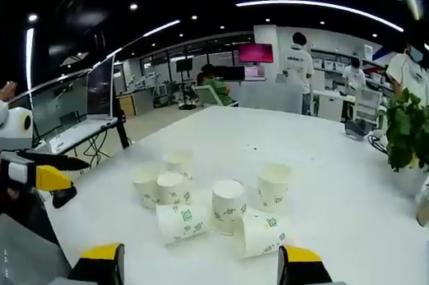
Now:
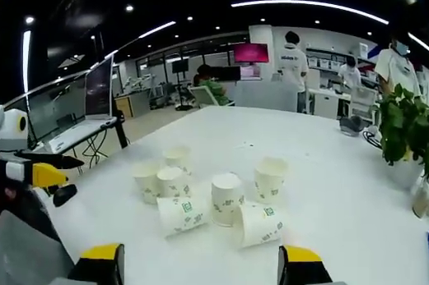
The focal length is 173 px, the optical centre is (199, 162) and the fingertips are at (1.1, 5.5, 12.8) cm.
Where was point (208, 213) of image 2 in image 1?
[208, 221]
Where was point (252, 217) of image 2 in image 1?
[254, 227]
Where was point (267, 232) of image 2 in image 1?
[269, 244]
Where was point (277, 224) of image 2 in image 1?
[280, 235]
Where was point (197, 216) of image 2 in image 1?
[197, 225]
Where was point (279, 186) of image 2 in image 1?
[283, 194]
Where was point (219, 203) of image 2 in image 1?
[220, 211]
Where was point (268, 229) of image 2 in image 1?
[270, 240]
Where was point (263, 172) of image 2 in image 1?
[267, 180]
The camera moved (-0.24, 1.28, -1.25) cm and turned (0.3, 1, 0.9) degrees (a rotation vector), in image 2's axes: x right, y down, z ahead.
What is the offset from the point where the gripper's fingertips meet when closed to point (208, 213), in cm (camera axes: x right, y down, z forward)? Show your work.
Same point in image 1: (208, 221)
Lens distortion: small
Without the rotation = (208, 221) rotated by (-0.3, -1, -0.9) degrees = (206, 222)
Shift in y = 222 - 213 = 9 px, too small to triangulate
Depth ≈ 30.4 cm
Right of the camera = (x - centre x) * depth / focal length = (208 - 199) * 30.4 / 173 = 1.6 cm
Down from the camera = (y - centre y) * depth / focal length = (213 - 162) * 30.4 / 173 = 9.0 cm
From the fingertips = (right, down, depth) - fingertips = (1.6, 9.0, 30.4) - (1.1, 5.5, 12.8) = (0.5, 3.5, 17.6) cm
Would the fingertips close on that exact spot? no
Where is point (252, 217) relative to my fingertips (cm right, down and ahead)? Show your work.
Same point in image 1: (254, 227)
Lens distortion: too large to triangulate
Depth ≈ 24.0 cm
Right of the camera ≈ 7.8 cm
Down from the camera ≈ 8.1 cm
From the fingertips = (right, down, depth) - fingertips = (7.8, 8.1, 24.0) - (1.1, 5.5, 12.8) = (6.7, 2.6, 11.2) cm
Would the fingertips close on that exact spot? no
